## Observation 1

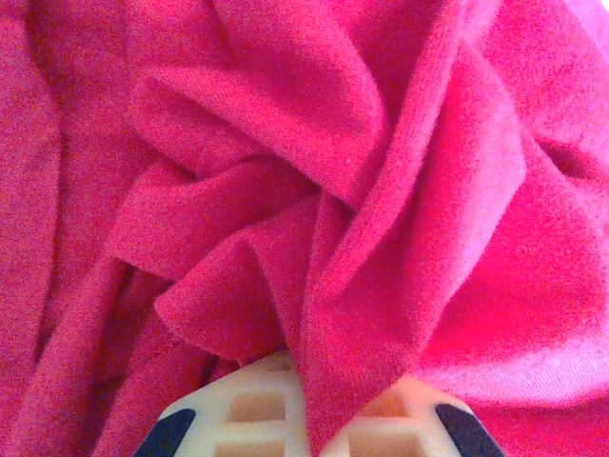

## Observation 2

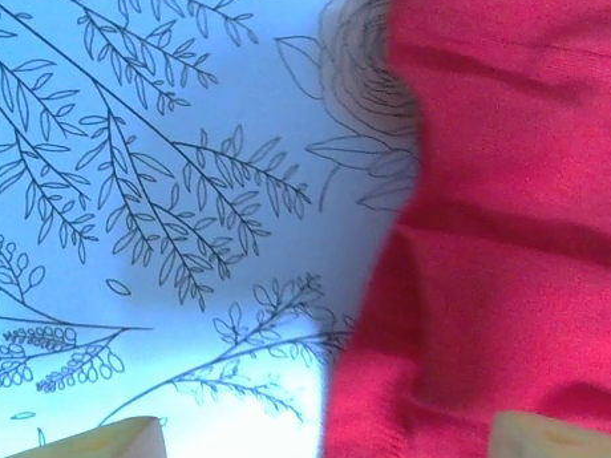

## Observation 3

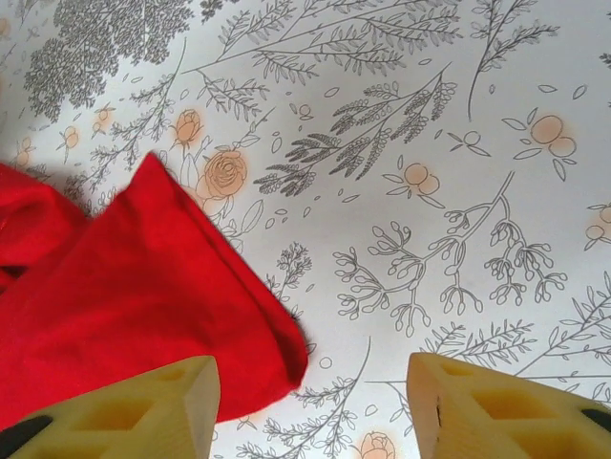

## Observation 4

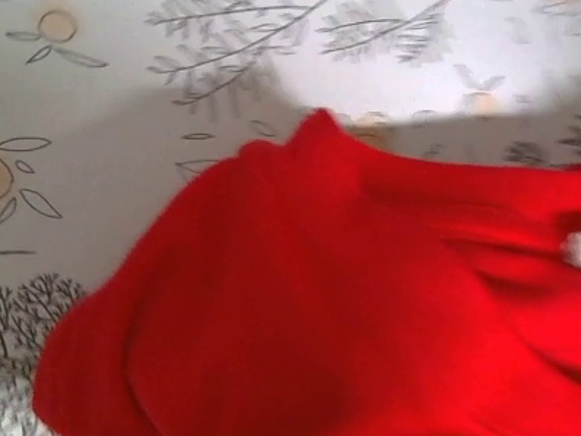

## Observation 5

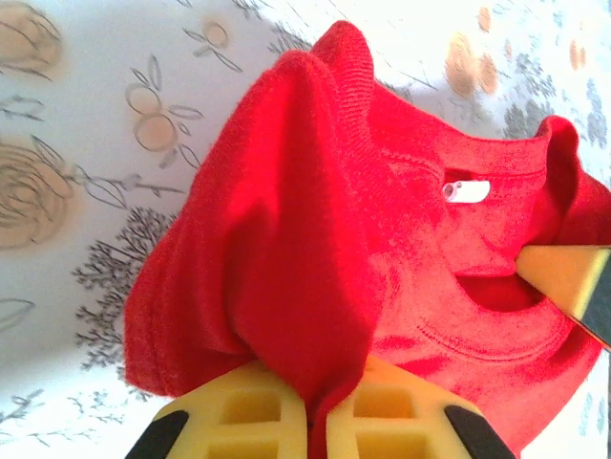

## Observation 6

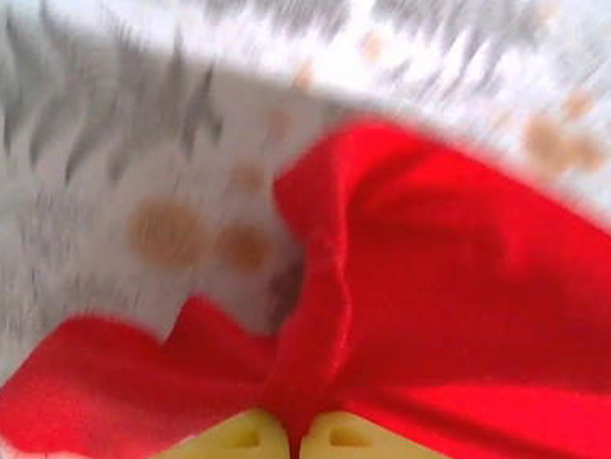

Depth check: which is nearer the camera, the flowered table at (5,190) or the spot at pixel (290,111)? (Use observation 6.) flowered table at (5,190)
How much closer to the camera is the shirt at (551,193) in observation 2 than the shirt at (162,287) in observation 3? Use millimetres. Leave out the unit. 84
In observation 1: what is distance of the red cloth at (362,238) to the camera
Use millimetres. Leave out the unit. 68
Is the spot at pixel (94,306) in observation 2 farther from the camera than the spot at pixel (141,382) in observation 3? Yes
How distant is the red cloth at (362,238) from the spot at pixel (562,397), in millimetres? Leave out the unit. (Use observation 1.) 73
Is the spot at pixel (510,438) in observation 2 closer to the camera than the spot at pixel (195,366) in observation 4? Yes
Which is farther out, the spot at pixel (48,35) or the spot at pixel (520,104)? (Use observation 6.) spot at pixel (520,104)
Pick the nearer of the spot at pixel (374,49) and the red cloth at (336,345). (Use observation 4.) red cloth at (336,345)
